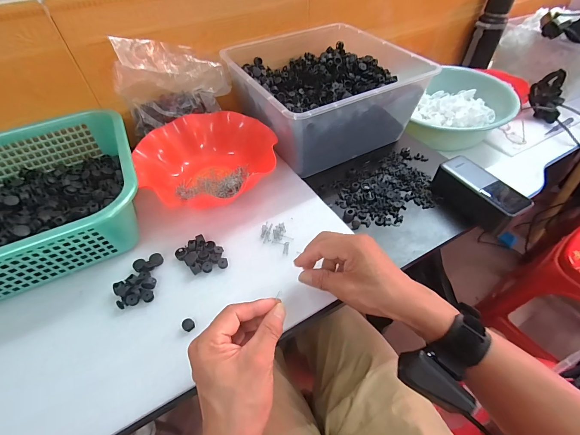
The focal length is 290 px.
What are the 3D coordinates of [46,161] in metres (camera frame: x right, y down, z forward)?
(-0.430, -0.099, 0.515)

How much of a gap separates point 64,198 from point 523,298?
1.209 meters

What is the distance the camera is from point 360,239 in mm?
306

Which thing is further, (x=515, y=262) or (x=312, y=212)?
(x=515, y=262)

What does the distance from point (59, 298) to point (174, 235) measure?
157 millimetres

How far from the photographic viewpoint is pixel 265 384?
0.244 metres

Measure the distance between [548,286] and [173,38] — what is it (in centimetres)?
114.3

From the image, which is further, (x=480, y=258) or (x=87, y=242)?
(x=480, y=258)

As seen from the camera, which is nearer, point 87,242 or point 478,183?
point 87,242

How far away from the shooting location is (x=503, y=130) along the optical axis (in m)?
0.765

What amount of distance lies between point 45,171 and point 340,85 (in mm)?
563

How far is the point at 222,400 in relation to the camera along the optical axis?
0.231m

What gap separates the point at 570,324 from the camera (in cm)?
111.1

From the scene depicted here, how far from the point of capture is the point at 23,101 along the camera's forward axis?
1.691 ft

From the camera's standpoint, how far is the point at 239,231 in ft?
1.435

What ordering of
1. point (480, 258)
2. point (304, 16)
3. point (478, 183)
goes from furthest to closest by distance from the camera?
1. point (480, 258)
2. point (304, 16)
3. point (478, 183)

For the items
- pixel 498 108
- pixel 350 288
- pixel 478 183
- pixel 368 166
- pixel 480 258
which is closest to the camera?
pixel 350 288

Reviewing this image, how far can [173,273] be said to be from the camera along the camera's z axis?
0.391m

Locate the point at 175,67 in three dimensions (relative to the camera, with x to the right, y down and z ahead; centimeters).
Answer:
(-21.6, -28.3, 54.8)

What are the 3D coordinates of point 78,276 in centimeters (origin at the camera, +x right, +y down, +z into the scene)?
(-28.6, 8.0, 39.3)

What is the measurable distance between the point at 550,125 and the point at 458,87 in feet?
0.825

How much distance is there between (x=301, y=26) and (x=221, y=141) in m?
0.323

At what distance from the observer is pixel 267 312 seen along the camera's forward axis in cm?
28.6
